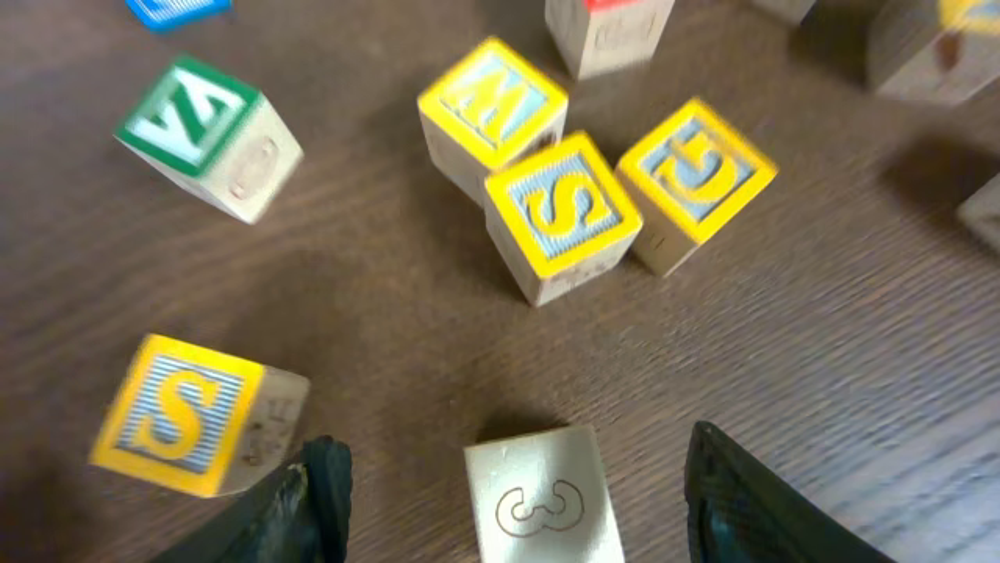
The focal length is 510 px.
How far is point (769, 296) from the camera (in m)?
0.154
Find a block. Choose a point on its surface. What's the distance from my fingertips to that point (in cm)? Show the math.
Where the fingertips would meet: pixel (496, 462), depth ≈ 9.5 cm
Block: pixel (203, 415), depth ≈ 11.6 cm
Ahead = object depth - fingertip depth = 11.6 - 9.5 = 2.1 cm
Right of the fingertips ≈ -6.8 cm
Down from the fingertips ≈ -0.3 cm
Straight-line distance = √(ahead² + right² + down²) = √(2.1² + (-6.8)² + (-0.3)²) = 7.1 cm
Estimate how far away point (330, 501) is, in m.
0.094
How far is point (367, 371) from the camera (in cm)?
15.0
